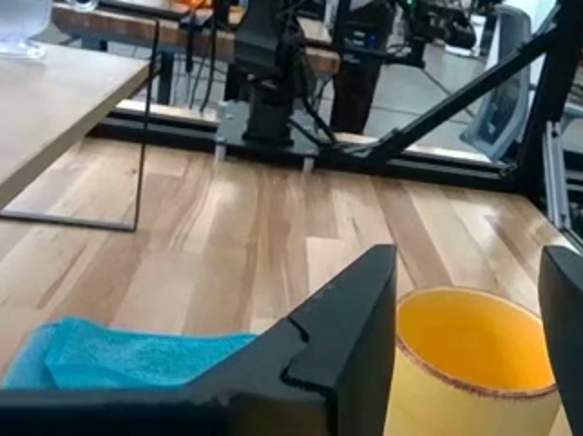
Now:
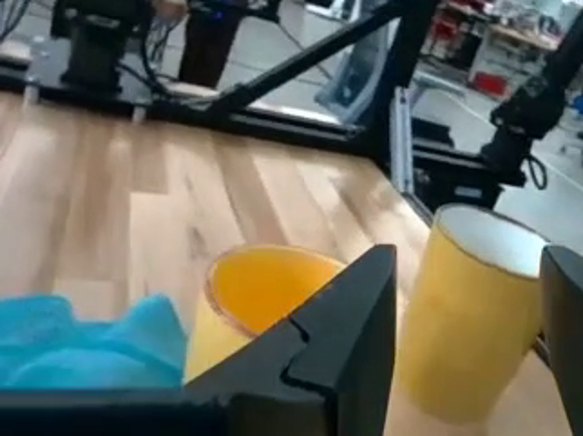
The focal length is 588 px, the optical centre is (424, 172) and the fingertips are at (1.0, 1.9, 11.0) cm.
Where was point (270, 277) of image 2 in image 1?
[444, 319]
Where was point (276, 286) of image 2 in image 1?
[450, 327]
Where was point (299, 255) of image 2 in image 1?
[466, 296]
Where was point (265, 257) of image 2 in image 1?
[437, 299]
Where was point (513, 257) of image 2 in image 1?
out of view
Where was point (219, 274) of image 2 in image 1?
[402, 317]
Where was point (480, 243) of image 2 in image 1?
out of view
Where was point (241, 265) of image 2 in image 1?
[418, 307]
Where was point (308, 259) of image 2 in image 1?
[474, 298]
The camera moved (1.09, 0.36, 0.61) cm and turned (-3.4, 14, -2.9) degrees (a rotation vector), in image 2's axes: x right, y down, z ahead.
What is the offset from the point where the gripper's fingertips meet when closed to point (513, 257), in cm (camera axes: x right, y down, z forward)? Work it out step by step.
Match in image 1: out of view, so can't triangulate
Depth by eye ≈ 37.2 cm
Right of the camera = (x - centre x) * depth / focal length = (513 - 424) * 37.2 / 588 = 5.6 cm
Down from the camera = (y - centre y) * depth / focal length = (257 - 172) * 37.2 / 588 = 5.4 cm
From the fingertips = (right, down, depth) - fingertips = (5.6, 5.4, 37.2) - (1.0, 1.9, 11.0) = (4.6, 3.5, 26.2) cm
Between the fingers? no
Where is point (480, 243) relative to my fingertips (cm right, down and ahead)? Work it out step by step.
Match in image 1: out of view, so can't triangulate
Depth by eye ≈ 37.2 cm
Right of the camera = (x - centre x) * depth / focal length = (480 - 424) * 37.2 / 588 = 3.5 cm
Down from the camera = (y - centre y) * depth / focal length = (243 - 172) * 37.2 / 588 = 4.5 cm
From the fingertips = (right, down, depth) - fingertips = (3.5, 4.5, 37.2) - (1.0, 1.9, 11.0) = (2.5, 2.6, 26.2) cm
Between the fingers? no
